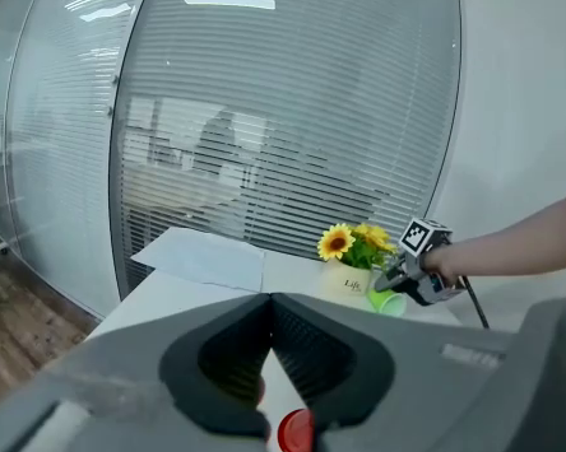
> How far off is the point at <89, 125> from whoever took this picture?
About 41.3cm.
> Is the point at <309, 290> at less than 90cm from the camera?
Yes.
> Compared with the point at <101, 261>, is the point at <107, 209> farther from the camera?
No.
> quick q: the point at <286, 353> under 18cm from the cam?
Yes.
